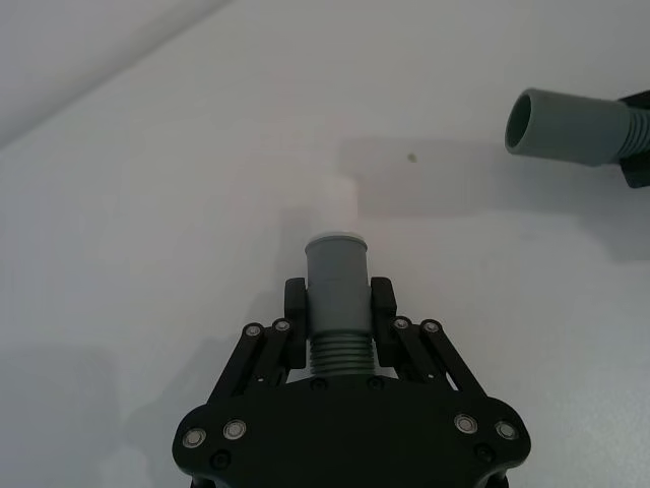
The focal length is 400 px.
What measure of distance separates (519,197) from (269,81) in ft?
0.49

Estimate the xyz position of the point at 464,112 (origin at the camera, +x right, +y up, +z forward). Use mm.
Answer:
(76, 71, 214)

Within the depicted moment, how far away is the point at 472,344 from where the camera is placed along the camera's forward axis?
162 millimetres

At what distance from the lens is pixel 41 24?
0.23 metres

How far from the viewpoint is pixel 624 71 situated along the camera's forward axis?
223mm

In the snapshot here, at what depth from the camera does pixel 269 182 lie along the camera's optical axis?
0.20 m

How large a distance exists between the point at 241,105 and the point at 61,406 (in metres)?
0.17

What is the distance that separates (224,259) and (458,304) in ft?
0.34

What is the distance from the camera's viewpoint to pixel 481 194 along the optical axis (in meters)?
0.19

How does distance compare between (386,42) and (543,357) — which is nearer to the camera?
(543,357)

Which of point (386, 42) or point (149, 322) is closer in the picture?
point (149, 322)

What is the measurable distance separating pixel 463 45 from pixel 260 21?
0.415 feet

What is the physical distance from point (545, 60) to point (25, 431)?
1.023 feet

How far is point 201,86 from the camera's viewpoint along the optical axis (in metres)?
0.23

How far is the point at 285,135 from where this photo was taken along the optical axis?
8.33 inches

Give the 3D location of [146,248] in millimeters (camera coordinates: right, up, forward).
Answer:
(-83, -2, 188)

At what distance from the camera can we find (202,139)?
21.3 cm

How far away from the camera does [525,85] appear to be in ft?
0.72

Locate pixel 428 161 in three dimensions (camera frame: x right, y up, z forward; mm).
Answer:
(52, 42, 201)

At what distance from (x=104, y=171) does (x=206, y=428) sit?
16.3 cm

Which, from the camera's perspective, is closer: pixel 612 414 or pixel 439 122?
pixel 612 414
